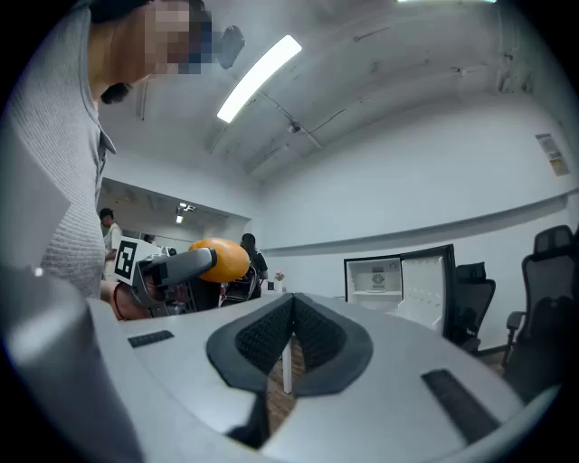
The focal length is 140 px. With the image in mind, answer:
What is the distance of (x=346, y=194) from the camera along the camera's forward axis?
169.4 cm

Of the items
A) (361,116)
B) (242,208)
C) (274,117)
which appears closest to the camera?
(361,116)

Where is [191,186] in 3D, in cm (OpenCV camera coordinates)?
(-177.7, -72.9, 204.4)

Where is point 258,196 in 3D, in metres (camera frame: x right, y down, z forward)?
(-0.776, -0.722, 3.052)

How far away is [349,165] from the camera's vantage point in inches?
67.86

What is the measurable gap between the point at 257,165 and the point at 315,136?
4.284 feet

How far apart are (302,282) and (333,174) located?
67.30 inches

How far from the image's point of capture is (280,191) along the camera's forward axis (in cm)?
264.6

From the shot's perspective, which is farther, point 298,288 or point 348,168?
point 298,288

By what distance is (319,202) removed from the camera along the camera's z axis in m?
1.98

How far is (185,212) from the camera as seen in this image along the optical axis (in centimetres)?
459.7

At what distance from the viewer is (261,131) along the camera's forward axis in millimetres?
2057

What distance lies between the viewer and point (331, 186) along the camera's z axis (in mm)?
1879

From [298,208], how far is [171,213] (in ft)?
18.83

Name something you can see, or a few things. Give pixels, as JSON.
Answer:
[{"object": "orange", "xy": [220, 259]}]

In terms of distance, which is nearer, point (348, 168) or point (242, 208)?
point (348, 168)

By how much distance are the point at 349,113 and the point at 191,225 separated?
21.722 ft

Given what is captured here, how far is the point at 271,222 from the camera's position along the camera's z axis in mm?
2678
